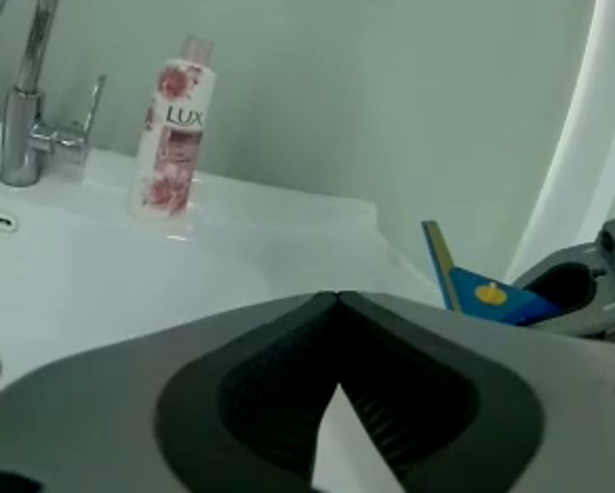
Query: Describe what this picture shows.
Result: A gripper's dark jaws are in the foreground of a white sink with a chrome faucet and a floral Lux bottle on its ledge, while another gripper on the right holds a blue tool with a flat edge.
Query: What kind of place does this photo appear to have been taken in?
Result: It appears to be a bathroom, at a white sink against a pale green wall.
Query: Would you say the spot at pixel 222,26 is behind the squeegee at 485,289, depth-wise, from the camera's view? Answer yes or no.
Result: Yes
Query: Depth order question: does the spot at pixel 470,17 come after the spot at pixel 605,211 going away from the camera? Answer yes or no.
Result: No
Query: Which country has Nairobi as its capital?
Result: Kenya
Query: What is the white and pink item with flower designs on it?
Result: It is a bottle of Lux, probably body wash or a similar toiletry.
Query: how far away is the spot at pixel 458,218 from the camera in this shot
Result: 80.8 centimeters
